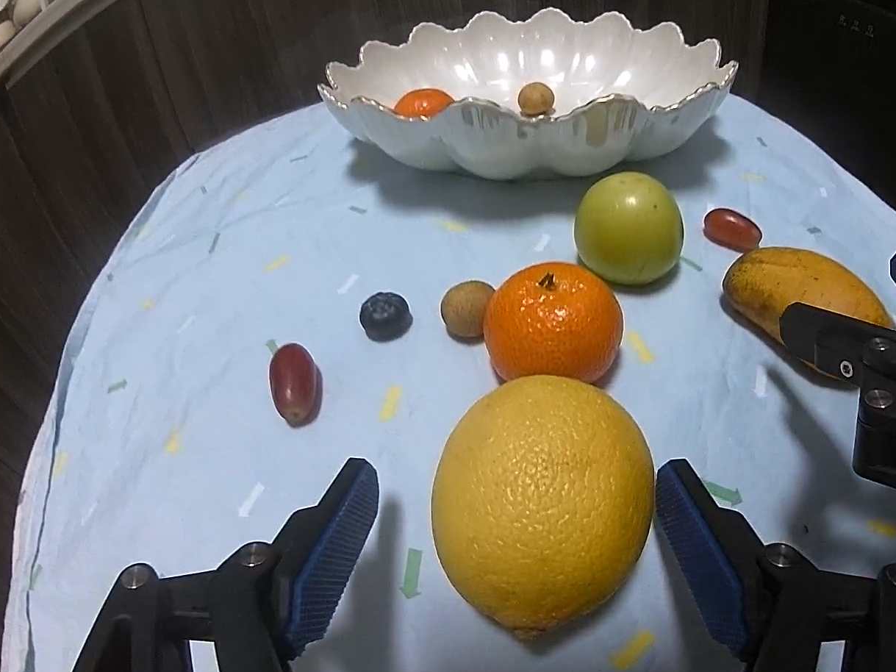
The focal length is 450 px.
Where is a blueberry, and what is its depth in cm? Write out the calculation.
Location: (387, 319)
Opposite edges: (362, 327), (407, 305)
Apparent size = sqrt((407 - 362)^2 + (327 - 305)^2) = 50 px
Actual size ≈ 2.1 cm
Depth = focal length * actual size / apparent size = 450 * 2.1 / 50 = 18.9 cm
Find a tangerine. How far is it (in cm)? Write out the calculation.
Location: (555, 319)
Opposite edges: (483, 319), (622, 323)
Apparent size = sqrt((622 - 483)^2 + (323 - 319)^2) = 139 px
Actual size ≈ 4.6 cm
Depth = focal length * actual size / apparent size = 450 * 4.6 / 139 = 14.9 cm
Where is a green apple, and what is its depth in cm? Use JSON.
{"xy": [628, 226], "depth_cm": 16.9}
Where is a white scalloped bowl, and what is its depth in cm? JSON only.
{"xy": [620, 70], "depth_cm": 33.3}
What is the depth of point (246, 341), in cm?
18.4
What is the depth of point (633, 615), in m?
0.106
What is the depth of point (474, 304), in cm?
17.0
